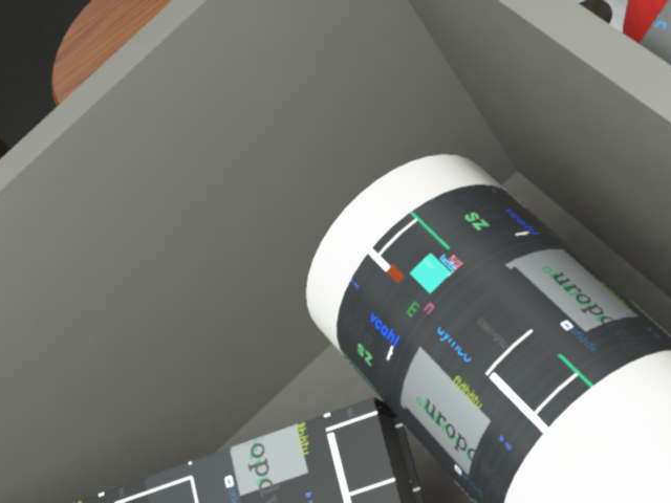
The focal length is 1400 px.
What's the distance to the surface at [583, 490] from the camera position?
314 millimetres.
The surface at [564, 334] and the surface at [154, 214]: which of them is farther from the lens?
The surface at [154, 214].
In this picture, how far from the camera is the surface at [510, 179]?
560 millimetres.
